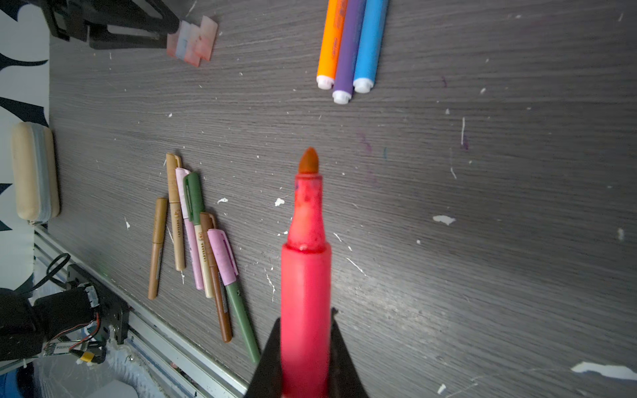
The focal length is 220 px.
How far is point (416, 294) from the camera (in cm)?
16.5
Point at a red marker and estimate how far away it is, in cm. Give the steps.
Pixel: (306, 253)
Edge pixels: (281, 272), (330, 272)
Size in pixels = 330 - 281 = 49 px
True size ≈ 1.3 cm
Depth = focal length × true size / size in pixels = 220 × 1.3 / 49 = 5.8 cm
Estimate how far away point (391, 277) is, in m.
0.17
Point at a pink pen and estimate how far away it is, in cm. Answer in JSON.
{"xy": [180, 171], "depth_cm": 26.3}
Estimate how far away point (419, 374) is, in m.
0.17
